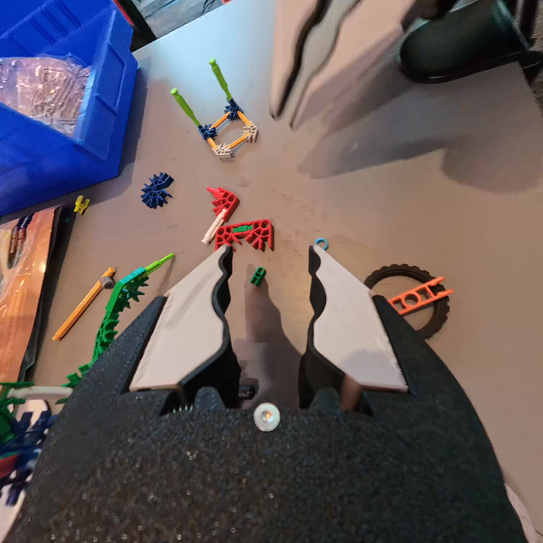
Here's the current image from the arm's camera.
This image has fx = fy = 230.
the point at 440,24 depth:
16.9 centimeters.
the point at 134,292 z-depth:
17.3 centimeters.
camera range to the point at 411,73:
16.8 centimeters.
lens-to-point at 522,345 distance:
11.2 centimeters.
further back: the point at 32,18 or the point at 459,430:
The point at 32,18.
